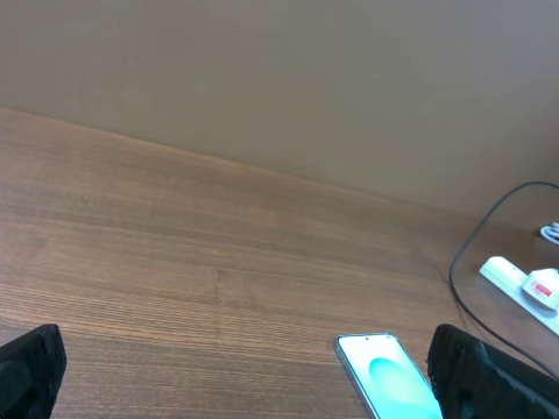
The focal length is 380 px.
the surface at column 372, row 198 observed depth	0.697 m
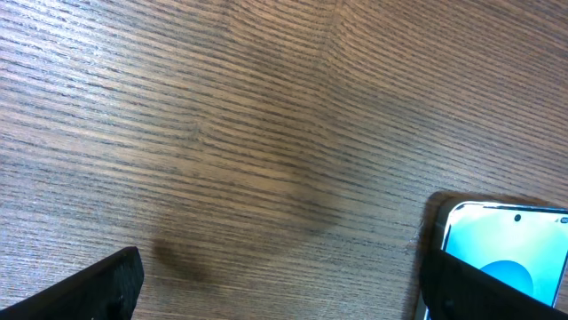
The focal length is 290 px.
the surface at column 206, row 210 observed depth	0.109 m
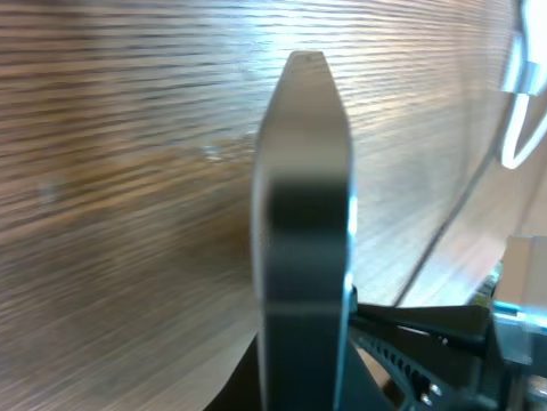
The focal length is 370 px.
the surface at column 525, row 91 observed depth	0.302 m
